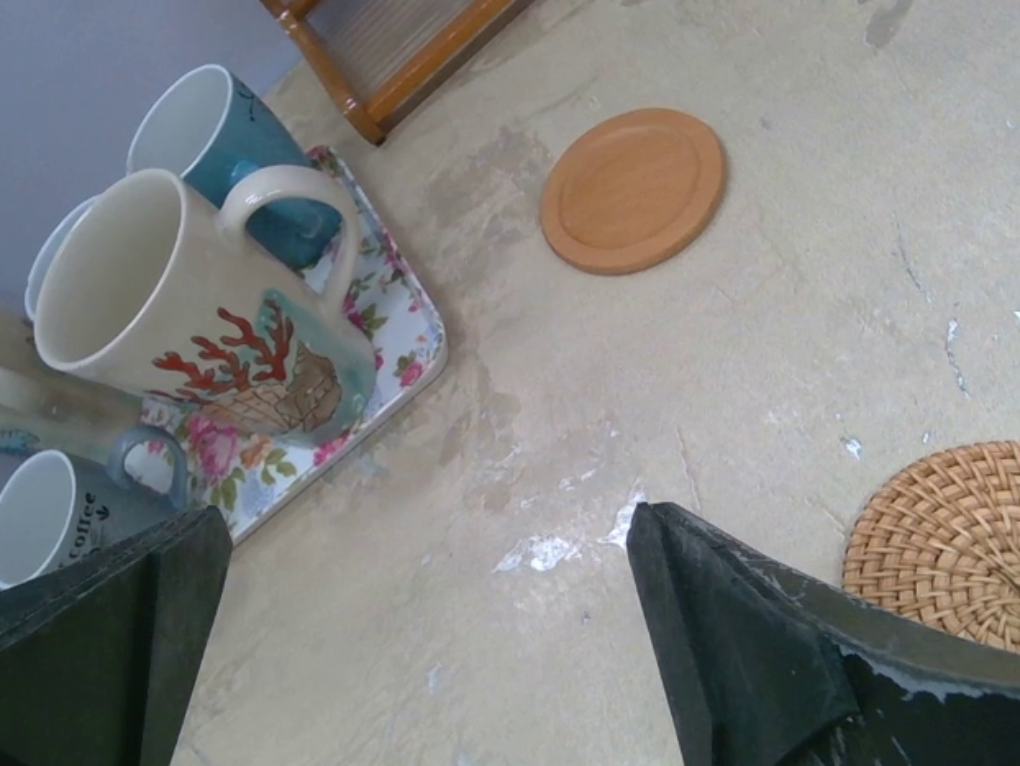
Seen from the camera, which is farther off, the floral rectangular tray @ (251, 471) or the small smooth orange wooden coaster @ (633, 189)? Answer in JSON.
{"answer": "floral rectangular tray"}
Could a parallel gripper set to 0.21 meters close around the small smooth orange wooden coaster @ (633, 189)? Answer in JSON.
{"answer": true}
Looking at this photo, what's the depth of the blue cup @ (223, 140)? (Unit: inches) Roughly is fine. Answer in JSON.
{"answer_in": 14}
